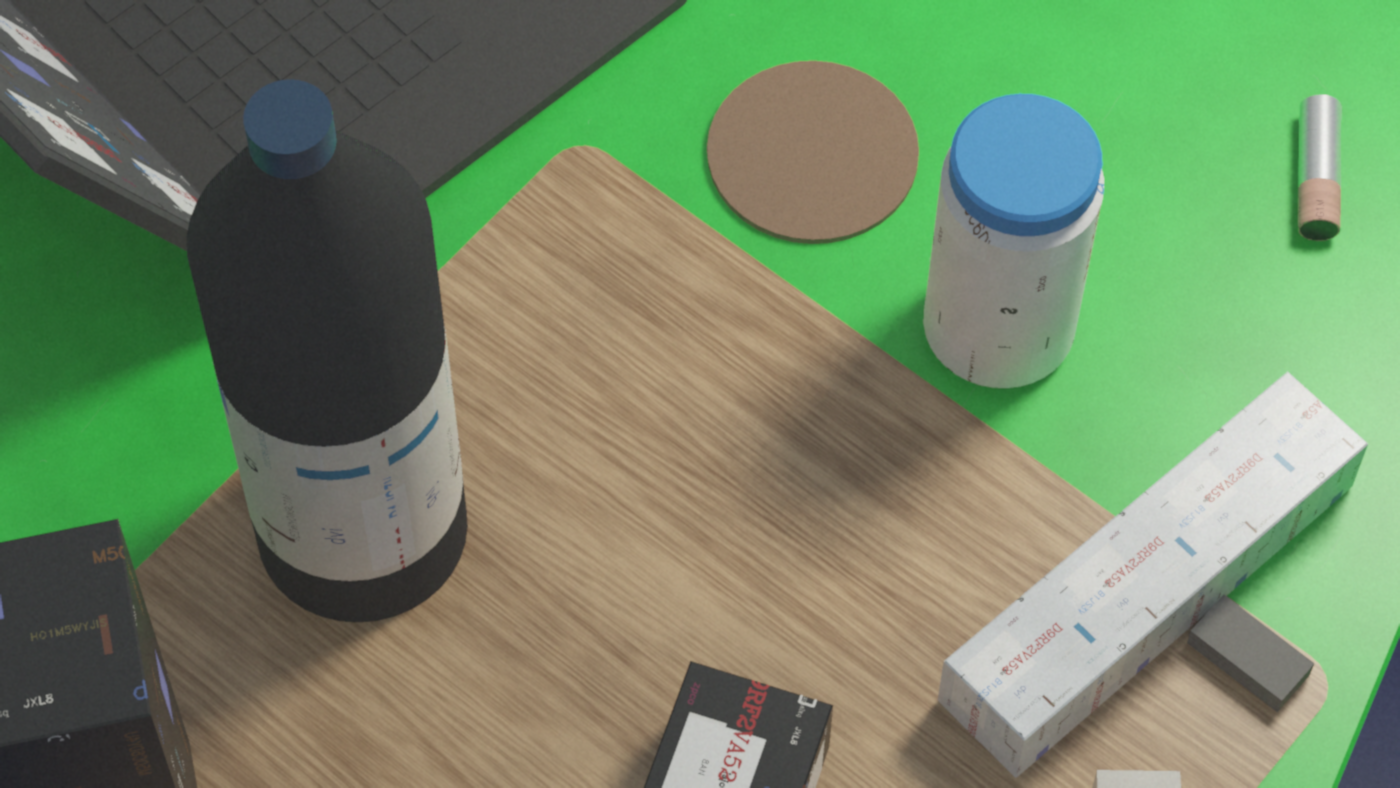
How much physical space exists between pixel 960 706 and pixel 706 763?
0.112 meters

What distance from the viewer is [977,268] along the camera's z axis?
1.394 m

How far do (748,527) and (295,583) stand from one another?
7.46 inches

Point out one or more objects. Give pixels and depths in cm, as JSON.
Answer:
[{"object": "jar", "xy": [1013, 240], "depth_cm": 137.1}, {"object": "box", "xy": [1150, 574], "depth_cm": 139.1}]

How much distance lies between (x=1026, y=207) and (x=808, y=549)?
180mm

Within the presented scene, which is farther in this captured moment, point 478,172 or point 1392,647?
point 478,172

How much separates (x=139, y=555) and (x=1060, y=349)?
1.295 feet

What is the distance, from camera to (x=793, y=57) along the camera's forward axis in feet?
5.113

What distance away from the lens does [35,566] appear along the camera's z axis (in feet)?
3.965

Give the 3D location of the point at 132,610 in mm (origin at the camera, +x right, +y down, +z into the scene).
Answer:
(-197, 75, 1201)

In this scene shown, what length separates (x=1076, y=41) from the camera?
1.563 m

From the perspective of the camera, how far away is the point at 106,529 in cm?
121.6

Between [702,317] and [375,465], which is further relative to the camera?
[702,317]

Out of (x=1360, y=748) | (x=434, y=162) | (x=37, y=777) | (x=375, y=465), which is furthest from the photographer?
(x=1360, y=748)

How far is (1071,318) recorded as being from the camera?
4.741 feet

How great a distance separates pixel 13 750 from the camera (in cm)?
118.2

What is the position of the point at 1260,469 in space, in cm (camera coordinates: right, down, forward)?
(22.9, 3.1, 141.4)

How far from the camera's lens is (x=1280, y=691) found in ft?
4.582
